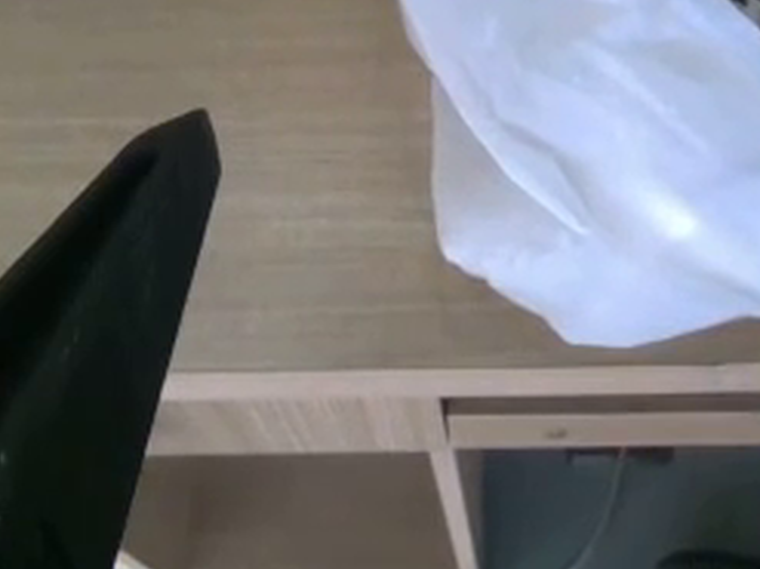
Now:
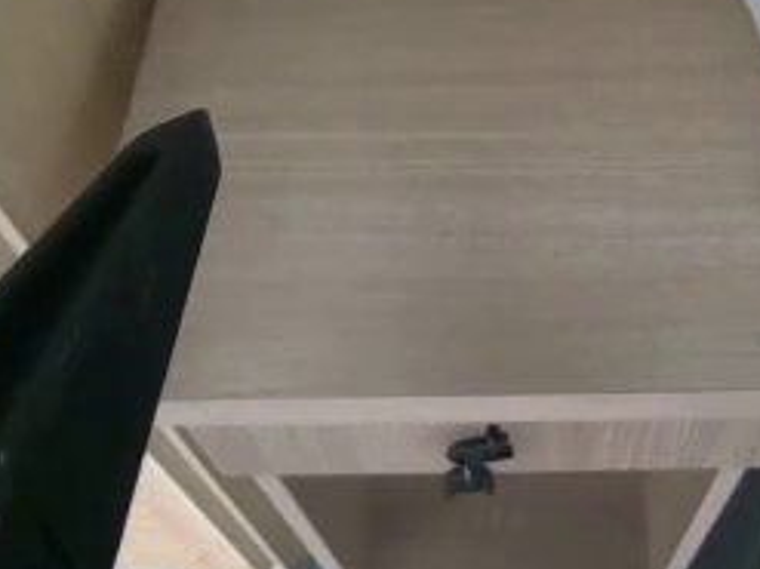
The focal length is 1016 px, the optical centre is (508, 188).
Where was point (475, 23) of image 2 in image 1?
[143, 11]
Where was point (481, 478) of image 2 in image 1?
hidden
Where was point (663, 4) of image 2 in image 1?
out of view
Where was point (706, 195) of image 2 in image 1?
[328, 178]
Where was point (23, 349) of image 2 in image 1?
on the gripper
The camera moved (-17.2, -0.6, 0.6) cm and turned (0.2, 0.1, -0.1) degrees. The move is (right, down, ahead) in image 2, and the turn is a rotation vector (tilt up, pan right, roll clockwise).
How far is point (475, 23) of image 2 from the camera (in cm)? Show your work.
Same point in image 1: (143, 11)
Lens distortion: small
Corrected for the turn = (143, 11) rotated by (-0.2, -0.1, 0.1) degrees = (142, 14)
Parallax in x = 142 - 475 = -333 px
Pixels from centre = 142 - 508 = -366 px
Depth = (focal length × move right - pixels from centre × move ahead) / parallax = (1016 × (-17.2) - (-366) × 0.6) / (-333) = (-17475.2 - (-219.6)) / (-333) = -17255.6 / (-333) = 51.8 cm
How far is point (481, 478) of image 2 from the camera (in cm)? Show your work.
Same point in image 1: hidden, so can't triangulate
Depth by eye ≈ 45.8 cm
